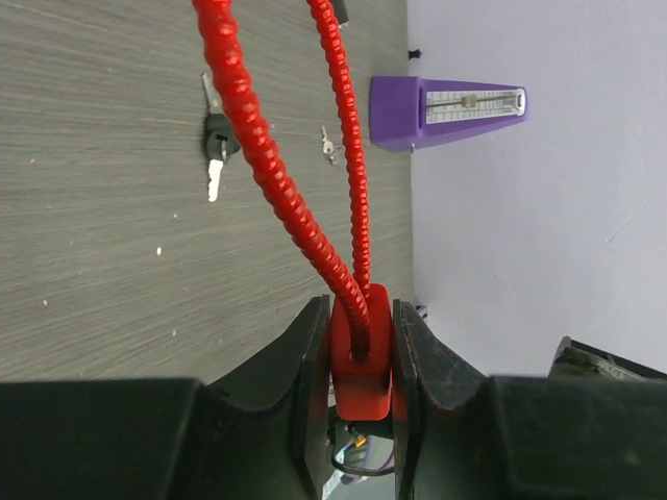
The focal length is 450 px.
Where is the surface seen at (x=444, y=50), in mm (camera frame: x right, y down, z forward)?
(187, -336, 742)

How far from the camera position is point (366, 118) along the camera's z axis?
609 mm

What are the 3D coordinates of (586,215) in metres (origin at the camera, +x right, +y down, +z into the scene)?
(0.398, -0.055, 0.679)

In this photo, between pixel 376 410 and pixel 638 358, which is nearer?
pixel 376 410

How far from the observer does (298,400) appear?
6.5 centimetres

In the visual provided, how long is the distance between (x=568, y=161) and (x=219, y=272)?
1.883ft

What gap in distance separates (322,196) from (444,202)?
33.8cm

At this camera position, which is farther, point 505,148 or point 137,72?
point 505,148

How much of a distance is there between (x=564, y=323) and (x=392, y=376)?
715mm

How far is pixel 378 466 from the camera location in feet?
2.069

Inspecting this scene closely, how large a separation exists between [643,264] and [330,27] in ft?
2.386

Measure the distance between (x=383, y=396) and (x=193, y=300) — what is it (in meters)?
0.263

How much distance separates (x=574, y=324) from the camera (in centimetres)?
71.3

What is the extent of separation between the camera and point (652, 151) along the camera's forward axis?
0.624 metres

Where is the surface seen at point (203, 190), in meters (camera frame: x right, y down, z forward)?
(-0.101, -0.047, 0.362)

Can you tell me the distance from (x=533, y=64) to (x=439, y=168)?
0.218 m

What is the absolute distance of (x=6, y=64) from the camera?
0.244 meters

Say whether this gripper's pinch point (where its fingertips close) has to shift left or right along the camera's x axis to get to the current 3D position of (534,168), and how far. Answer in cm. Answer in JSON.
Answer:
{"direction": "right", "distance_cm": 31.7}

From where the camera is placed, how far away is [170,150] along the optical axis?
0.334 m

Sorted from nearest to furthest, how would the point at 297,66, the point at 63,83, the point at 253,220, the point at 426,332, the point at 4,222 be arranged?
the point at 426,332, the point at 4,222, the point at 63,83, the point at 253,220, the point at 297,66

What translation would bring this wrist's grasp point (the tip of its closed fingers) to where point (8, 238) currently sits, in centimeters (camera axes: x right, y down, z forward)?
(-17.8, -2.5, 9.8)

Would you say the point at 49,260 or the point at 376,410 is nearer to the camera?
the point at 376,410

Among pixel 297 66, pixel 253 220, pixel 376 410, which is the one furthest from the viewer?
pixel 297 66

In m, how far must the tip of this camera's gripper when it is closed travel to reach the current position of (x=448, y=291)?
0.689

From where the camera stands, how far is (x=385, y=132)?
60.9cm

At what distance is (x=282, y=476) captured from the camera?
6.1 centimetres

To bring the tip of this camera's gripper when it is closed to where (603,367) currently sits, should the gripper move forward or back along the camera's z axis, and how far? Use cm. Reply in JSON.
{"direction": "forward", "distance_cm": 5.7}
